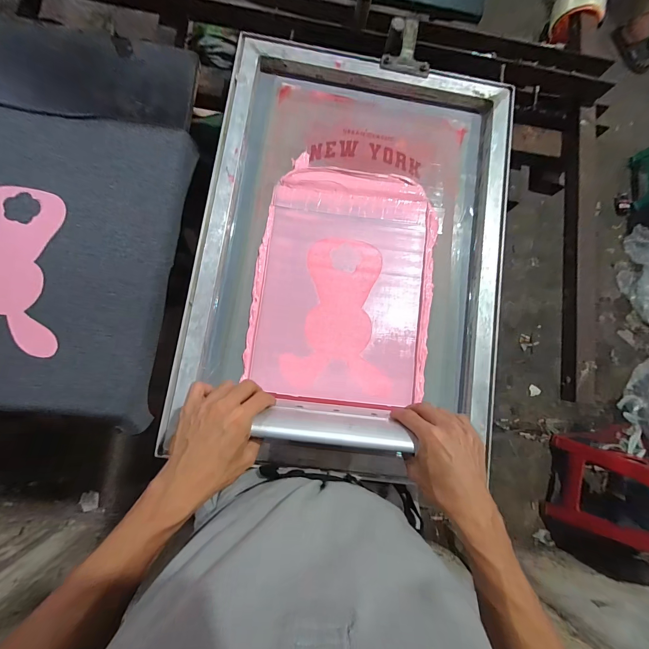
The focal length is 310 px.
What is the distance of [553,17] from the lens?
0.695 meters

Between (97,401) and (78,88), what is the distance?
50.2 centimetres

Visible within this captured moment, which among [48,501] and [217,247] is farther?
[48,501]

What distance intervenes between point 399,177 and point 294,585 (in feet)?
1.772

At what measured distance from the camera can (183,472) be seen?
29.0 cm

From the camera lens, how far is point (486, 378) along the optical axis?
0.462 meters

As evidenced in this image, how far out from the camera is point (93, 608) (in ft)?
0.806

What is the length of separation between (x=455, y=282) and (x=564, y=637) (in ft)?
3.140

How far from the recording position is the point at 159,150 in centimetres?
50.0

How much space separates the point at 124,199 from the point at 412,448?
0.546 m

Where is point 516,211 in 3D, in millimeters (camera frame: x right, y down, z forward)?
(968, -564, 1545)

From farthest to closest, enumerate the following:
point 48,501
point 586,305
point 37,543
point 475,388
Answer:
point 586,305, point 48,501, point 37,543, point 475,388

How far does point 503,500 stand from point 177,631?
161.6cm

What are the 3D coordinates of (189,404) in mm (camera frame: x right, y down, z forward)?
(-149, 88, 341)

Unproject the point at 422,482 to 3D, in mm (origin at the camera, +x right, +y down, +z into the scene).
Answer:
(108, 174, 335)

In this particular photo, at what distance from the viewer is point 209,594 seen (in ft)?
0.625

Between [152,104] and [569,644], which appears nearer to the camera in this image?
[152,104]

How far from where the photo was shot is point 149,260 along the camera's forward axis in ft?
1.543

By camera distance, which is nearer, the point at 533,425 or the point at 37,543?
the point at 37,543

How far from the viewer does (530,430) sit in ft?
4.593

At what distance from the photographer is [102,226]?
18.76 inches

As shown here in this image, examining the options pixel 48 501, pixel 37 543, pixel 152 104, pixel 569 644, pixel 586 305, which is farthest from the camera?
pixel 586 305

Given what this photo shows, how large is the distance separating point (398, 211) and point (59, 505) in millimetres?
1615
